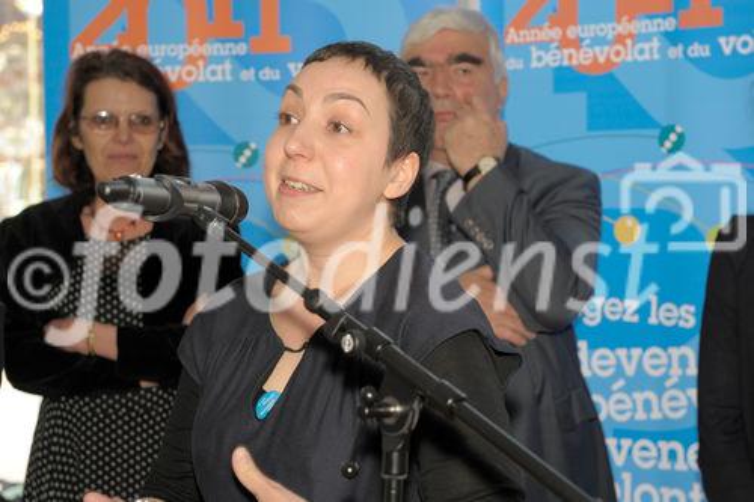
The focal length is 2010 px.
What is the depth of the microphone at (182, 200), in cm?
213.2
